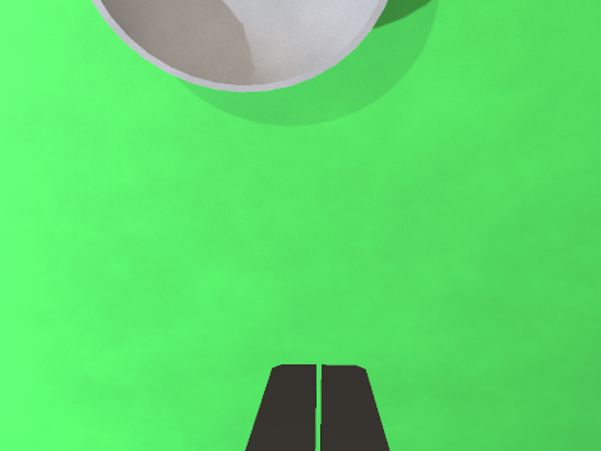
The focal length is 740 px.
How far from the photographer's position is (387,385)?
447mm

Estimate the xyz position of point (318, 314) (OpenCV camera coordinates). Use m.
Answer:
(0.010, 0.049, 0.407)

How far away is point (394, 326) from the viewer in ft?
1.35

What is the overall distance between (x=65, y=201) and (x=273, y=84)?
13.3 centimetres

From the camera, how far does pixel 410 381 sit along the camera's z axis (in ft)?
1.46

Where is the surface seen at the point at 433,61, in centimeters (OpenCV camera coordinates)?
(5.6, -6.9, 30.6)

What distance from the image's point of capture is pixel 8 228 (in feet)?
1.22

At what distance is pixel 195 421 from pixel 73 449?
3.55 inches

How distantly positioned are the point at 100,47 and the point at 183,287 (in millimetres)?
141

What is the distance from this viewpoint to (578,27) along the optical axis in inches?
11.59

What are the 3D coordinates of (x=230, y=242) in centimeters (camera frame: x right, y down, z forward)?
(-3.5, 0.9, 37.4)

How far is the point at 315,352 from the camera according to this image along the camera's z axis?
42.8cm

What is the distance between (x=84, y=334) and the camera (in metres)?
0.42

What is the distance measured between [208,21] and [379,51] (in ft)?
0.23

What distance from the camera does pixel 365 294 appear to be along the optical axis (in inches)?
15.61

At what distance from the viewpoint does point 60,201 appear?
0.36 m
